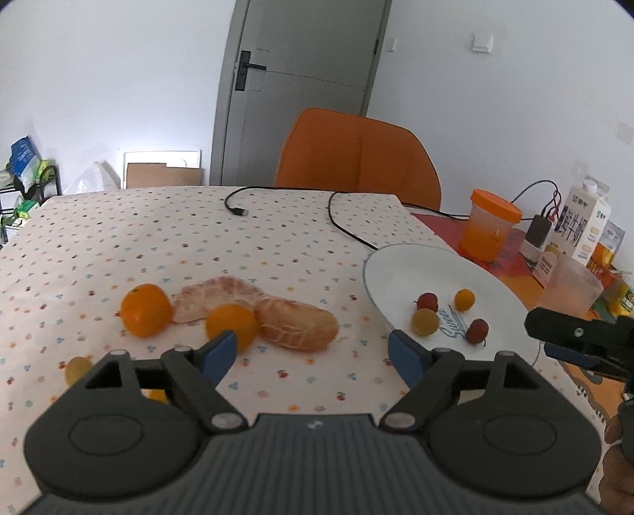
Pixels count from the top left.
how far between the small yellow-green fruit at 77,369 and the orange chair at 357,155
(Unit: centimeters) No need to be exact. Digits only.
76
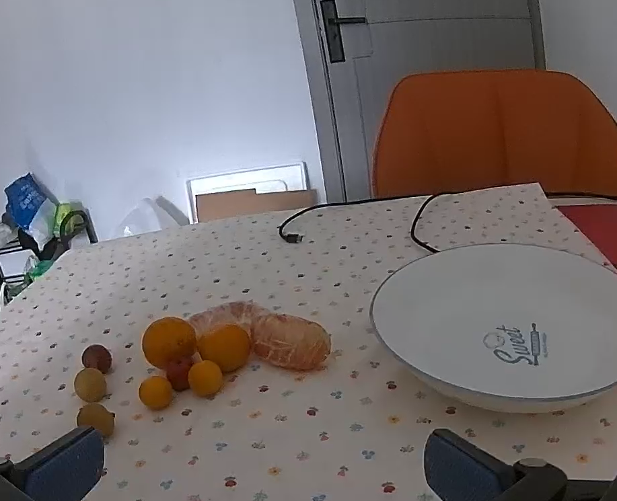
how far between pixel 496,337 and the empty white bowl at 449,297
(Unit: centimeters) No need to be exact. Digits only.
5
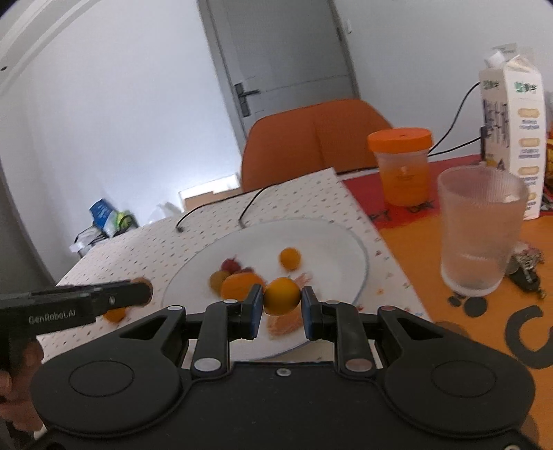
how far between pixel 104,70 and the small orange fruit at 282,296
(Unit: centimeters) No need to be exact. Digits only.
215
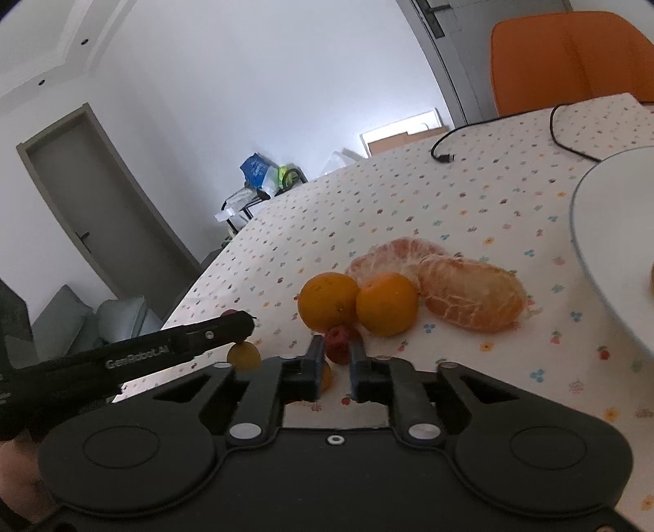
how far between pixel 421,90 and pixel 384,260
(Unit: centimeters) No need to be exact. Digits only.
150
